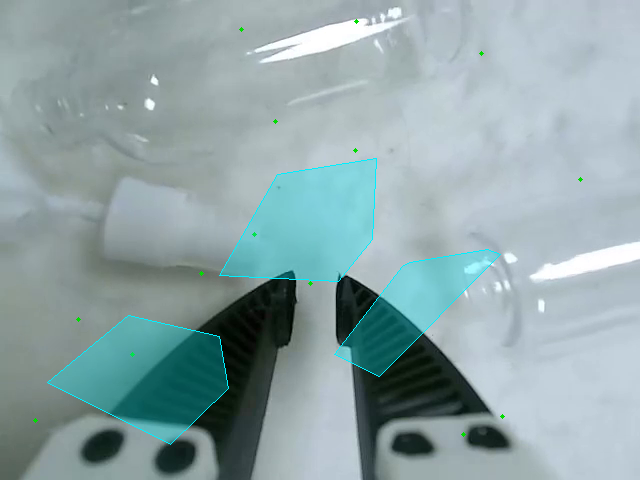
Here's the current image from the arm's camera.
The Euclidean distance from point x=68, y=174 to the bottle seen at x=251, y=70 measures 7.2 centimetres.
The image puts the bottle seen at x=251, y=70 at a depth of 16.0 centimetres.
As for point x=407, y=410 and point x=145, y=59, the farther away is point x=145, y=59.
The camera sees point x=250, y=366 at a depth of 9.8 centimetres.
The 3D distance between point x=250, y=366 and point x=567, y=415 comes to 12.0 centimetres.
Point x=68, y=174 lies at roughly 15.3 centimetres from the camera.
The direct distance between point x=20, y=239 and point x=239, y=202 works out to 7.3 centimetres.
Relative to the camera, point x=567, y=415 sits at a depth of 15.6 centimetres.
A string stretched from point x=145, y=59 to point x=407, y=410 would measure 14.5 centimetres.
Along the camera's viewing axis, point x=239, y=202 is 15.6 centimetres out.
